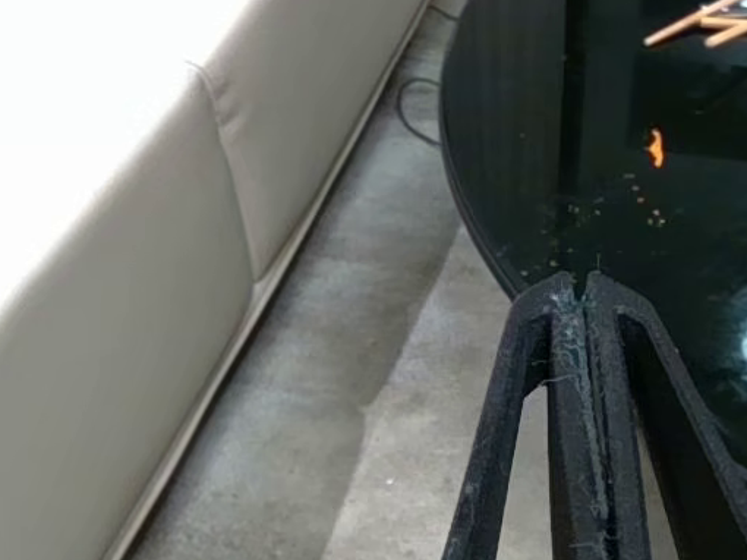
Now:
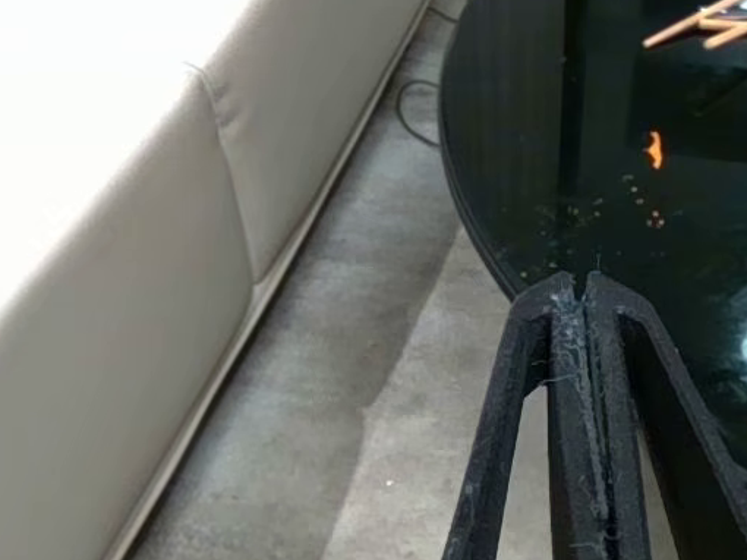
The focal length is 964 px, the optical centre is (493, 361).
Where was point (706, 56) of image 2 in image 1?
[708, 54]
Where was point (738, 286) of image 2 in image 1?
[740, 285]
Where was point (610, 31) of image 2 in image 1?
[610, 29]
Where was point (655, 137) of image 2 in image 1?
[656, 135]
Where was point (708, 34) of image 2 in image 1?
[709, 32]
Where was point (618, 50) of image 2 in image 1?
[619, 48]
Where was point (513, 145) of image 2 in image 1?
[514, 144]
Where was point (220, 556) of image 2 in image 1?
[220, 554]
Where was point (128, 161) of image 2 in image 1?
[128, 160]
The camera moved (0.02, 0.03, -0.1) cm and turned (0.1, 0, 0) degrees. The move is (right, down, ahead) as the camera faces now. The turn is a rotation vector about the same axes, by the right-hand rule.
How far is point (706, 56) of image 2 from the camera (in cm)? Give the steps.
Match in image 1: (708, 54)
Lens distortion: small
Corrected for the turn = (708, 54) rotated by (-0.1, 0, 0) degrees = (708, 56)
Parallax in x = 708 - 706 = 2 px, too small to triangulate
Depth by eye ≈ 72.3 cm
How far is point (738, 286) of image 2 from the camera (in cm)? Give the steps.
Match in image 1: (740, 285)
Lens distortion: small
Corrected for the turn = (740, 285) rotated by (-0.1, 0, 0) degrees = (740, 287)
Parallax in x = 740 - 738 = 2 px, too small to triangulate
Depth by eye ≈ 54.8 cm
